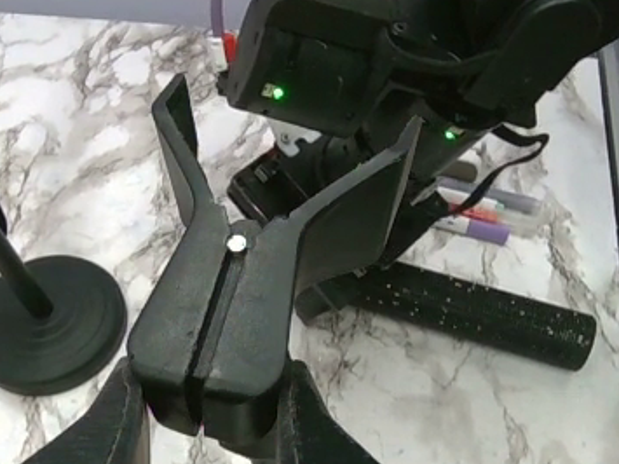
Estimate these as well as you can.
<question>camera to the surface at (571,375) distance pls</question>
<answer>464 mm</answer>
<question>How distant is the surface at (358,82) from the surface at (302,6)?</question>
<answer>42 mm</answer>
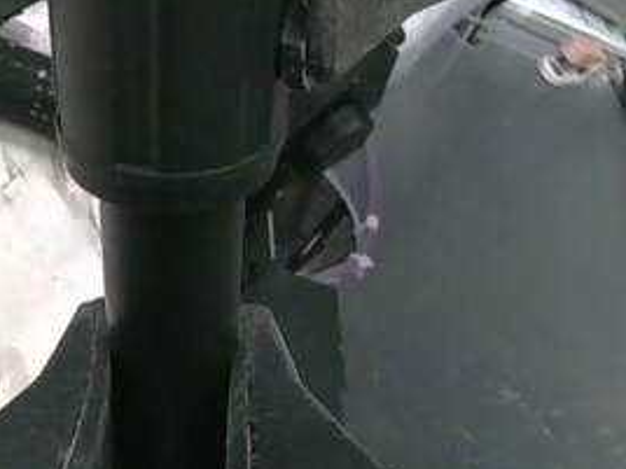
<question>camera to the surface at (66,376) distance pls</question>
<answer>108 mm</answer>
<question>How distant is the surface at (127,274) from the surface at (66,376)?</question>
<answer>15 mm</answer>
